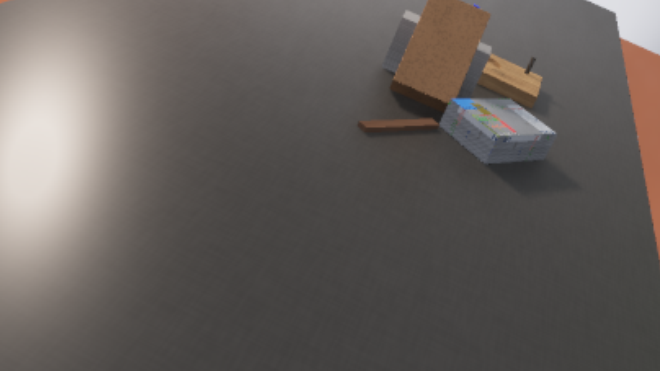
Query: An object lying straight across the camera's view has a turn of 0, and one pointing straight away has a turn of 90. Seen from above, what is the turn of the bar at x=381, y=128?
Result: 38°
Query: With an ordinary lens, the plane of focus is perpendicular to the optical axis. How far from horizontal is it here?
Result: 62°
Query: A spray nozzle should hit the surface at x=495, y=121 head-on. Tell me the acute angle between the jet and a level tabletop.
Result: 89°
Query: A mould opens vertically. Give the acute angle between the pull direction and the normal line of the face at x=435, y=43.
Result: 49°
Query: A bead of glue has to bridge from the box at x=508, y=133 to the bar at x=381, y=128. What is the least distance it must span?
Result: 7 mm
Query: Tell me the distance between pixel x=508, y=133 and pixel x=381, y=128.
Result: 129 mm
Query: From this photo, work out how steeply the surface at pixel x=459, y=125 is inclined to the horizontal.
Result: 90°
